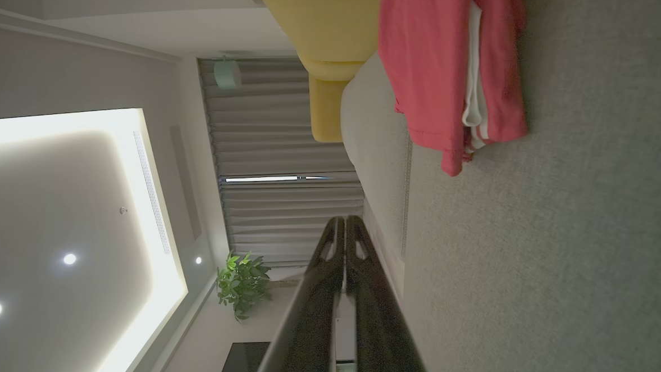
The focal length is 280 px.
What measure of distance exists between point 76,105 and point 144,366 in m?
2.443

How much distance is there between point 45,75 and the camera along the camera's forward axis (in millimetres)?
1797

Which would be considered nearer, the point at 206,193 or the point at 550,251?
the point at 550,251

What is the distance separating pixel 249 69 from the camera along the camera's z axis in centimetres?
344.1

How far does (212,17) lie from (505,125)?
6.738ft

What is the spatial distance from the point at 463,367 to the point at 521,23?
253 millimetres

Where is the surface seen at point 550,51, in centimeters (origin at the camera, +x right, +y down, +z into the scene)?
(11.3, -6.9, 13.7)

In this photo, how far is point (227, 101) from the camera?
3.542 meters

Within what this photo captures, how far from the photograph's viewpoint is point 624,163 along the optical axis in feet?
0.332

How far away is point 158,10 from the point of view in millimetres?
1597

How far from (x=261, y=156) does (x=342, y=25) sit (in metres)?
3.183

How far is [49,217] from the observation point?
1.988 meters

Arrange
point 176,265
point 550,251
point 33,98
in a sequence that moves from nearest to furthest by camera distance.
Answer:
1. point 550,251
2. point 33,98
3. point 176,265

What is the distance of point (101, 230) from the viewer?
2438mm

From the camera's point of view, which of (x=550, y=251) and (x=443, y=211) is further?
(x=443, y=211)

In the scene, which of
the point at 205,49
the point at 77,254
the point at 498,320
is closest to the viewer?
the point at 498,320

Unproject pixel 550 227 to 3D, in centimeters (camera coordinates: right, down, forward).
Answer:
(11.4, 2.1, 13.6)

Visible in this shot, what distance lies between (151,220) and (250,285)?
1320 millimetres

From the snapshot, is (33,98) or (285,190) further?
(285,190)

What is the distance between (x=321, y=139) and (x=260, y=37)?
1026 mm

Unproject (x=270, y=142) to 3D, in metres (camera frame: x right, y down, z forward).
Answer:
(-0.777, -0.567, 3.706)

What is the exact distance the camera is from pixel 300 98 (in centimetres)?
355.3

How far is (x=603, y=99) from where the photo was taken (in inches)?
4.34
